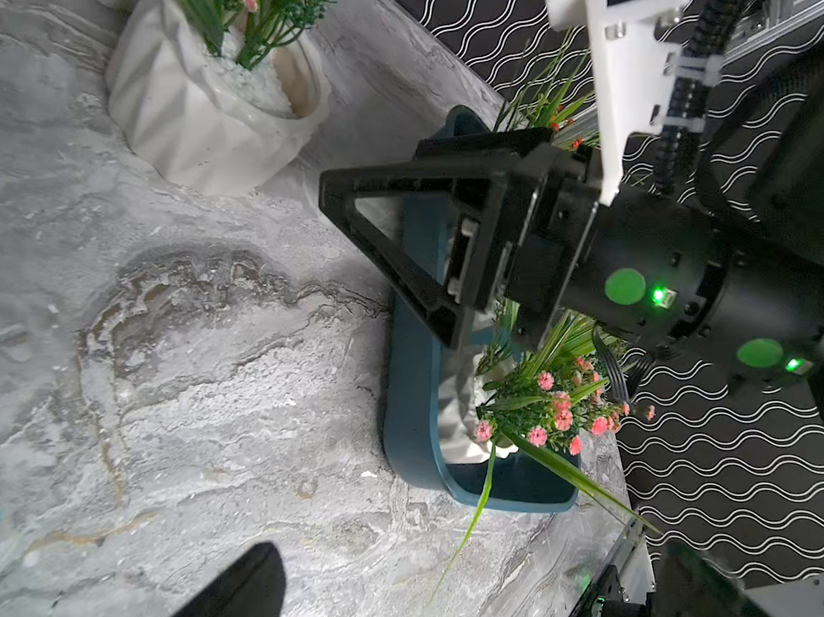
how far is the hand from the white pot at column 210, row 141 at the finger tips The white pot at column 210, row 141 is 244 mm away.
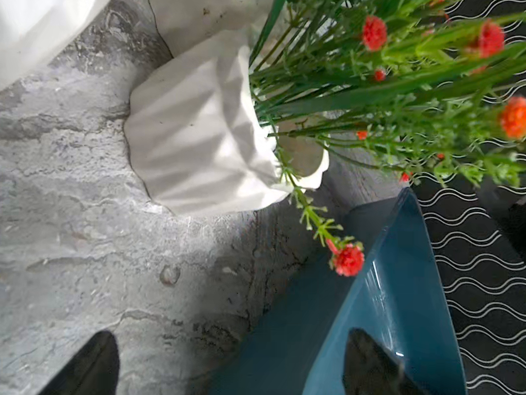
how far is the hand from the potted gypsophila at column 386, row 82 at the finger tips The potted gypsophila at column 386, row 82 is 96 mm away.
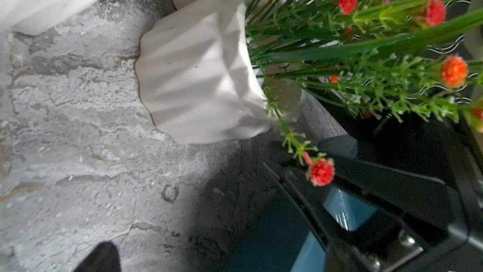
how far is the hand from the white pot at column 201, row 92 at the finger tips The white pot at column 201, row 92 is 90 mm away.
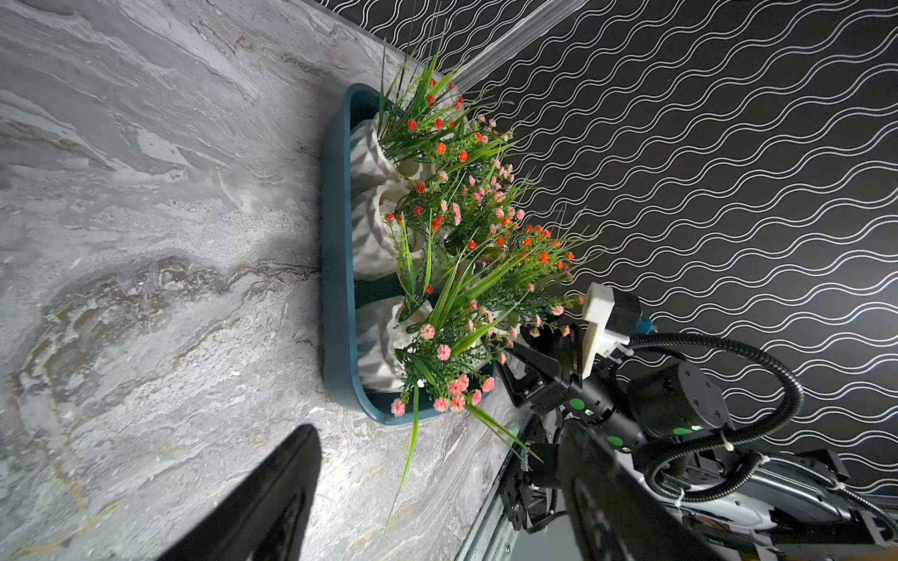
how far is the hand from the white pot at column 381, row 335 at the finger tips The white pot at column 381, row 335 is 201 mm away.
